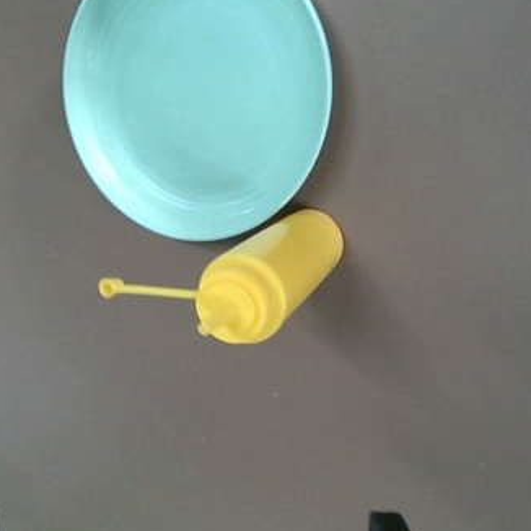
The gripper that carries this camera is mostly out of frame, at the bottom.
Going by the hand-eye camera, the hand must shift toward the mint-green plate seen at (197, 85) up.
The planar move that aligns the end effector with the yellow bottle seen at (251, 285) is 2 centimetres to the right and 5 centimetres up.
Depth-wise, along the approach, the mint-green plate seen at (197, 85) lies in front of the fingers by 29 centimetres.
